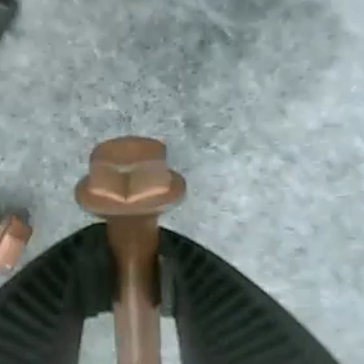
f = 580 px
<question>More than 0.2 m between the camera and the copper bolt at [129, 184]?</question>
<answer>nope</answer>
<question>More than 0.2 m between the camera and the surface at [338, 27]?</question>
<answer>nope</answer>
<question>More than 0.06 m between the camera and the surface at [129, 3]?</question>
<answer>yep</answer>
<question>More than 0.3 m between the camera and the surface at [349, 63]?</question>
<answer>nope</answer>
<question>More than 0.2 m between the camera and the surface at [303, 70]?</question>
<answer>nope</answer>
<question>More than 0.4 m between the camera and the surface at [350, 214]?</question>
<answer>nope</answer>
